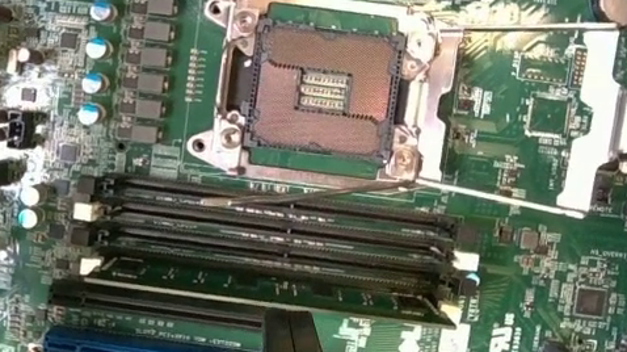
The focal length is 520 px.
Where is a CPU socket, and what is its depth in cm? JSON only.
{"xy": [304, 88], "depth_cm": 21.2}
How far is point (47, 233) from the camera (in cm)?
21.9
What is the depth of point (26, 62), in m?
0.21
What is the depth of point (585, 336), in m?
0.21
